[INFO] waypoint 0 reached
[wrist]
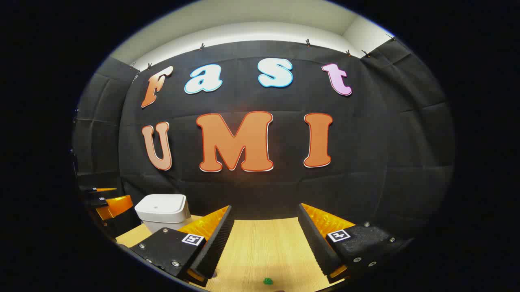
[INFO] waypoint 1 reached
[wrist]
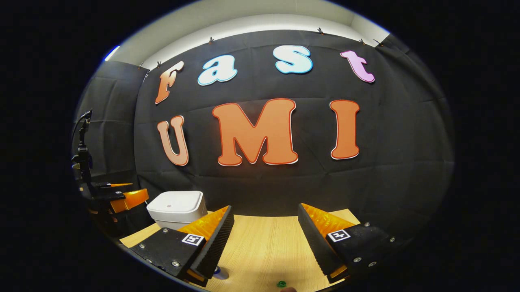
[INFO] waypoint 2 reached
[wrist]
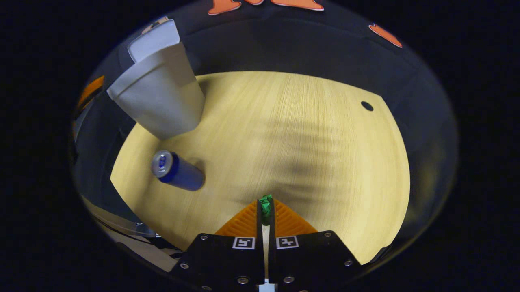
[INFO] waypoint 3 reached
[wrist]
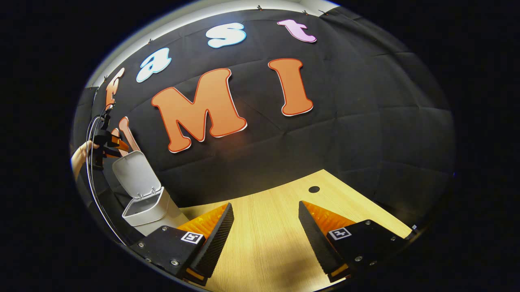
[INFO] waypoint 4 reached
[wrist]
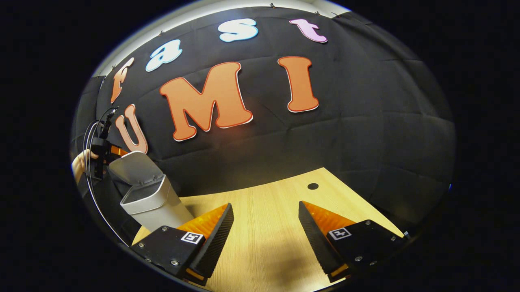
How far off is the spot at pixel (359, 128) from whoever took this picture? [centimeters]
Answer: 53.7 cm.
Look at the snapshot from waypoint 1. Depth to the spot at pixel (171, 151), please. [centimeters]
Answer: 59.8 cm.
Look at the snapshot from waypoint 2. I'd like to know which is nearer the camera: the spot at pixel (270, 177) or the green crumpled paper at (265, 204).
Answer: The green crumpled paper at (265, 204).
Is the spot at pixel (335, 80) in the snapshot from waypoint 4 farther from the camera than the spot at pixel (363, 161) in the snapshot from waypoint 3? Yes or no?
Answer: No.
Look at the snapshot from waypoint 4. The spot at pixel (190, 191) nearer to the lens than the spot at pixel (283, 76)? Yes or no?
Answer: No.
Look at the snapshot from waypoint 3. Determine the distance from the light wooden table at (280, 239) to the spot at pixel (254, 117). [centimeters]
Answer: 48.3 cm.
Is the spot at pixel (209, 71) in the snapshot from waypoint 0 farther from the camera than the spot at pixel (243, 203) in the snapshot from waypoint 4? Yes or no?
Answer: Yes.
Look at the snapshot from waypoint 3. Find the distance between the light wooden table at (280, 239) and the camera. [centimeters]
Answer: 30.2 cm.
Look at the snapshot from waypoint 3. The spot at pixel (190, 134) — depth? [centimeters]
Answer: 44.2 cm.
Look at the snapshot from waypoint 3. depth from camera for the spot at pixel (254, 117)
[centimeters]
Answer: 47.2 cm.
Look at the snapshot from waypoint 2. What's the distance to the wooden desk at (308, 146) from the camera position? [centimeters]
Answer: 28.5 cm.
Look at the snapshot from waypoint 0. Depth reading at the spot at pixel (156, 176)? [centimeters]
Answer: 58.4 cm.
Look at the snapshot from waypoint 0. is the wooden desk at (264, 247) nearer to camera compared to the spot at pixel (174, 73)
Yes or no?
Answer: Yes.
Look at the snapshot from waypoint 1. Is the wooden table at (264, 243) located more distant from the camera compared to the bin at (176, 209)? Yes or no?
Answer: Yes.
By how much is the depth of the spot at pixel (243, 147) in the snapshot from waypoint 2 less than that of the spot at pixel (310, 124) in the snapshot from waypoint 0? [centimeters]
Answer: 26.5 cm.
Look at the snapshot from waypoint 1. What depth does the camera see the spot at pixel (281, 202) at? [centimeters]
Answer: 55.0 cm.
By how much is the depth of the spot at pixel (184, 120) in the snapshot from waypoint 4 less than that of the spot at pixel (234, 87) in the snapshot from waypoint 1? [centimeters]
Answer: 10.1 cm.
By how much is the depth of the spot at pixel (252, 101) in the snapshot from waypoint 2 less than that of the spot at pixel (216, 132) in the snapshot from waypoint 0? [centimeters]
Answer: 18.7 cm.
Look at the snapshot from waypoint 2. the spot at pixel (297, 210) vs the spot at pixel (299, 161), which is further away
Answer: The spot at pixel (299, 161).
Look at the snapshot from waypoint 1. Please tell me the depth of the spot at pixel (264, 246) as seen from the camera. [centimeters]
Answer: 37.5 cm.
